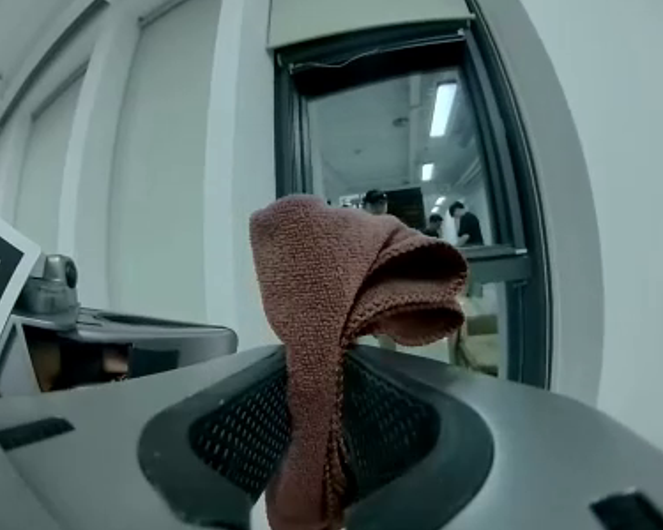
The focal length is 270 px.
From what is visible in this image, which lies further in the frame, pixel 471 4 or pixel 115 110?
pixel 115 110

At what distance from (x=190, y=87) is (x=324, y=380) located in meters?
1.206

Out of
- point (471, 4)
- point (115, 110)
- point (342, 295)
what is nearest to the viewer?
point (342, 295)

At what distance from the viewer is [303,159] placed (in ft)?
3.055

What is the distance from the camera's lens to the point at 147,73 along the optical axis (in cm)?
93.7

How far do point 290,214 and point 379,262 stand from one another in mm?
38

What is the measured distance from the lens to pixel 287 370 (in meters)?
0.096

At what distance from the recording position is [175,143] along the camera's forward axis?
34.27 inches

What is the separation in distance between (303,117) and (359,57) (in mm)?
324

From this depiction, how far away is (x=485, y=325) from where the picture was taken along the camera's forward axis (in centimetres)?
160.0

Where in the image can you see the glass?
(402, 168)

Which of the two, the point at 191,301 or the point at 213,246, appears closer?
the point at 213,246

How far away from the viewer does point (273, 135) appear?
79.1cm

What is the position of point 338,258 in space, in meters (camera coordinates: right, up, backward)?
(0.003, 0.002, -0.096)

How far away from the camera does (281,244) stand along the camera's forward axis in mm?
93

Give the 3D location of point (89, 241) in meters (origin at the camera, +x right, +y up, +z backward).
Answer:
(-1.050, 0.064, -0.918)

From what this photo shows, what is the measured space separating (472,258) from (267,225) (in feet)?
2.428

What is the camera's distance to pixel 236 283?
1.918ft
